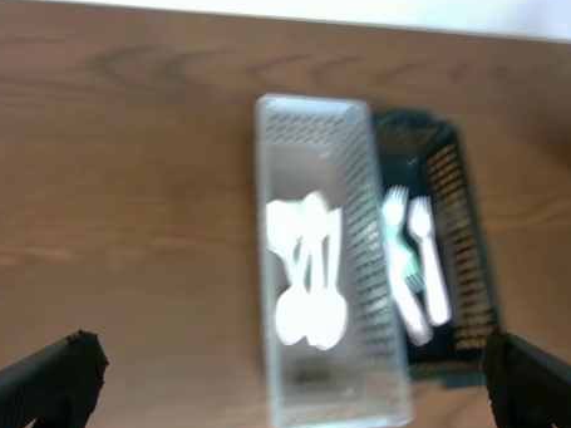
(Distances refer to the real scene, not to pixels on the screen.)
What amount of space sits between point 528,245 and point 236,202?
0.417 metres

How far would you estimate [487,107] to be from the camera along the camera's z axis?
64.7cm

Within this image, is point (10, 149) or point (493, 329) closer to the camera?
point (493, 329)

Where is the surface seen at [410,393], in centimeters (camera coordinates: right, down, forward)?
(14.4, 20.6, 46.6)

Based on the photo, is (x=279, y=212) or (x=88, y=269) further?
(x=279, y=212)

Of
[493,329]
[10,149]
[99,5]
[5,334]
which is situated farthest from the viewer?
[99,5]

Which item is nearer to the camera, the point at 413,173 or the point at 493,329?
the point at 493,329

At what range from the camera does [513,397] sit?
0.081 m

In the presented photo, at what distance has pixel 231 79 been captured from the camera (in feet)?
1.823

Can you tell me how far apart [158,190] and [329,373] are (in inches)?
11.27

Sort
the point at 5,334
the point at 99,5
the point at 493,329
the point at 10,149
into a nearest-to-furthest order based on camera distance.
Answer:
the point at 5,334
the point at 493,329
the point at 10,149
the point at 99,5

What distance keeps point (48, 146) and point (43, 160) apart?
18 millimetres

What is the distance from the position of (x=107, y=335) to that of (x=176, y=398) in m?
0.095

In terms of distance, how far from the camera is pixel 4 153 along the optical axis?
45.5cm

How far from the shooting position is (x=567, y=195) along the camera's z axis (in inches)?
24.49

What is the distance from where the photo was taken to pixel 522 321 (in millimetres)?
530

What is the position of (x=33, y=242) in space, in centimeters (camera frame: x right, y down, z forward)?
(-26.7, 3.1, 43.0)

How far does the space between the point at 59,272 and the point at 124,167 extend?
13.7cm

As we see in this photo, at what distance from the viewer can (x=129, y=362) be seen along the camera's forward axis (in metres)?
0.413

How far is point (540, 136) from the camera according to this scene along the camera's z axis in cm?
65.1

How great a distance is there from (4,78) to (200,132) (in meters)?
0.238

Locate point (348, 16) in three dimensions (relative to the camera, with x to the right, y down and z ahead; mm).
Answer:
(98, -308, 632)

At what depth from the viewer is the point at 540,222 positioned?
592 mm
